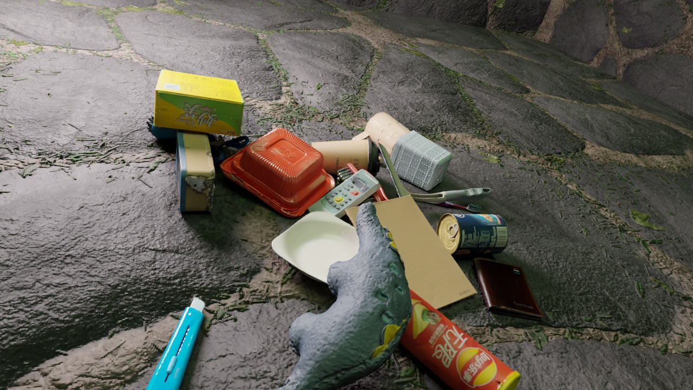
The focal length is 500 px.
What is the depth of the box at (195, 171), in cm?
88.8
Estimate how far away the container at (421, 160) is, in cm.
112.0
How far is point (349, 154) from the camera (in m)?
1.010
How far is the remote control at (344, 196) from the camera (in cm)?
91.3
